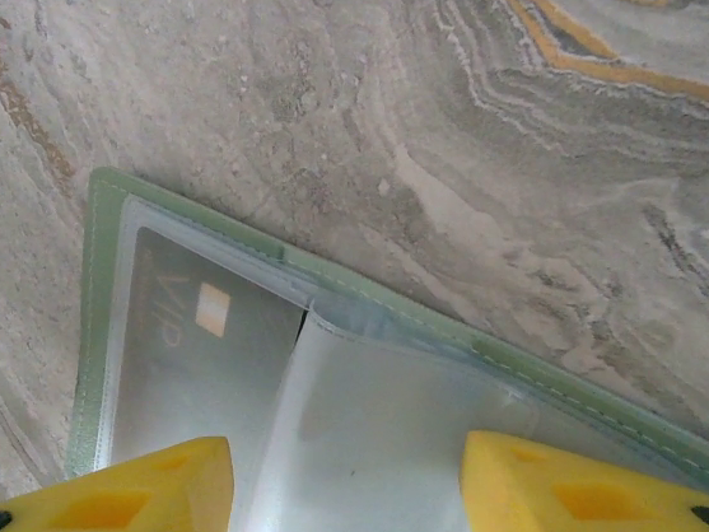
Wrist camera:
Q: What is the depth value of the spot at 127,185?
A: About 5 inches.
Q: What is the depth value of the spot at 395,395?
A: About 4 inches.
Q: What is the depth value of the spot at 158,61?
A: About 5 inches.
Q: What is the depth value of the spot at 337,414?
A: About 4 inches.
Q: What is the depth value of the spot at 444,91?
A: About 3 inches.
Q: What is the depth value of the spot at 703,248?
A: About 3 inches.
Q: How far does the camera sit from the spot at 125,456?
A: About 6 inches.
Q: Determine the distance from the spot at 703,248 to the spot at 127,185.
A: About 5 inches.
